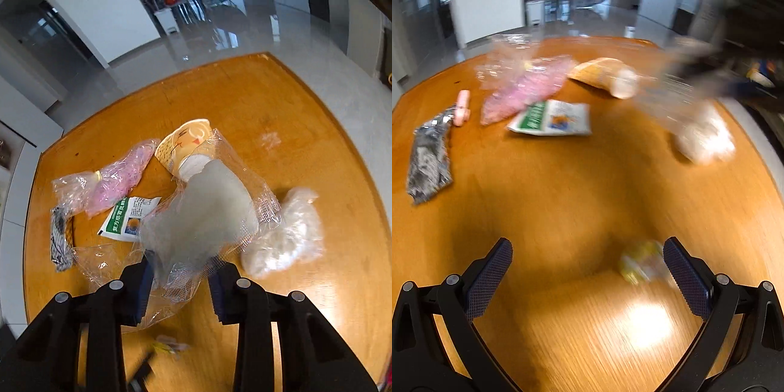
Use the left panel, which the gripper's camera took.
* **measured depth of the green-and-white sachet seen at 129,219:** 0.239 m
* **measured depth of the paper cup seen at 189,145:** 0.226 m
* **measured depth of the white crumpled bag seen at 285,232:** 0.155 m
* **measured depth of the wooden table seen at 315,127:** 0.230 m
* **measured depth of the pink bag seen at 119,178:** 0.236 m
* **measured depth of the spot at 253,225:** 0.098 m
